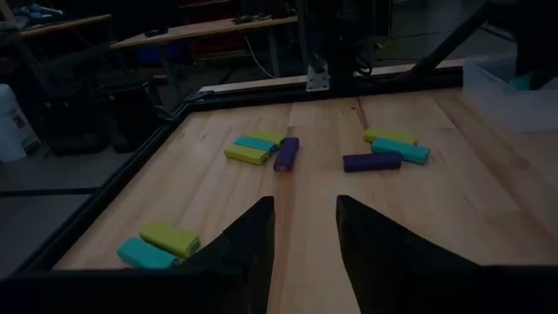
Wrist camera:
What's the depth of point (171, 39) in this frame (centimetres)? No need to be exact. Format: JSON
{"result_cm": 265}

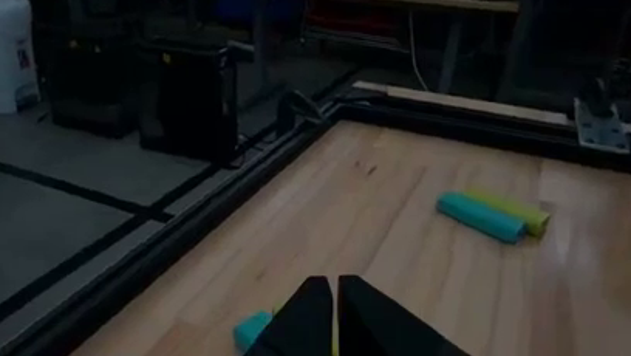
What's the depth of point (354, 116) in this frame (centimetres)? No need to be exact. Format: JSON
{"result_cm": 67}

